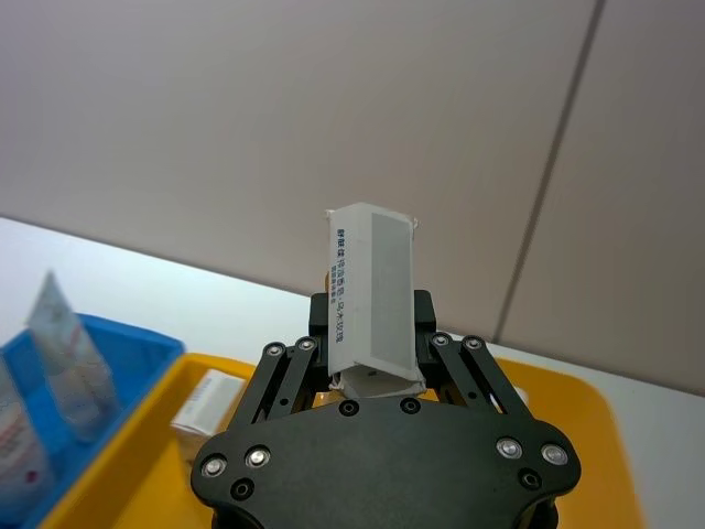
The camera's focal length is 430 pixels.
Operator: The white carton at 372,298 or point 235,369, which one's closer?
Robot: The white carton at 372,298.
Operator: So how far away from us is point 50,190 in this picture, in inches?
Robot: 27.3in.
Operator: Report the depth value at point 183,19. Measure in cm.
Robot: 49.1cm.
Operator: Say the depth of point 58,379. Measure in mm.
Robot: 362mm.
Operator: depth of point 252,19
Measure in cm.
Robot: 46.7cm.
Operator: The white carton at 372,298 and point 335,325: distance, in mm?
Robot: 16mm.
